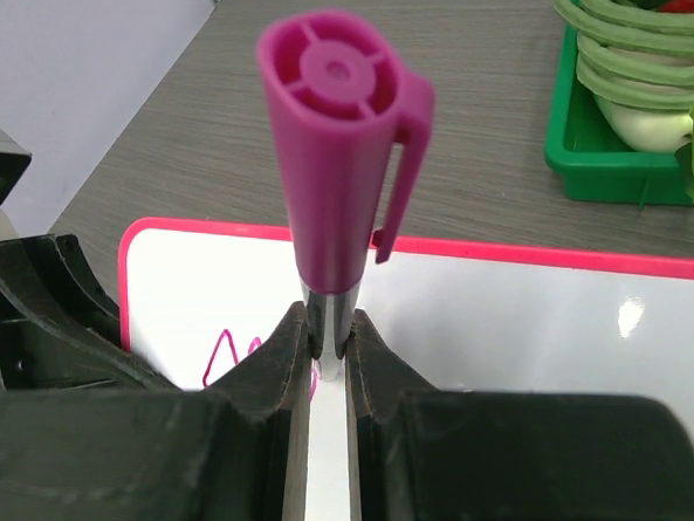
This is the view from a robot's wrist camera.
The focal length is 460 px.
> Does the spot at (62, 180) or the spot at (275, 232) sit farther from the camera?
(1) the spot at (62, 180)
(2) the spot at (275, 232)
(1)
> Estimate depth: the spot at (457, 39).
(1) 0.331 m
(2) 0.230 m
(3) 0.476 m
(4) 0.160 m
(3)
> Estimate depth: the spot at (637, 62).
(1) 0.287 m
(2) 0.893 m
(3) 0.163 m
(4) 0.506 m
(1)
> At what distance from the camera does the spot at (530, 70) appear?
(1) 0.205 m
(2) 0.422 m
(2)
